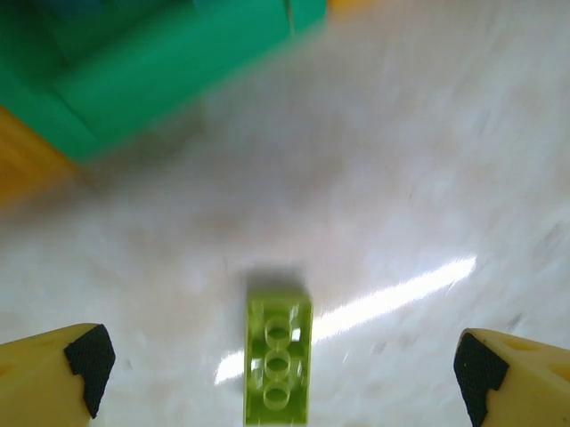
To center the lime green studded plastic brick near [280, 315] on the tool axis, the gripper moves 1 millimetre to the left and 44 millimetres down.
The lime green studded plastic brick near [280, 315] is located 75 millimetres from the end effector's fingertips.
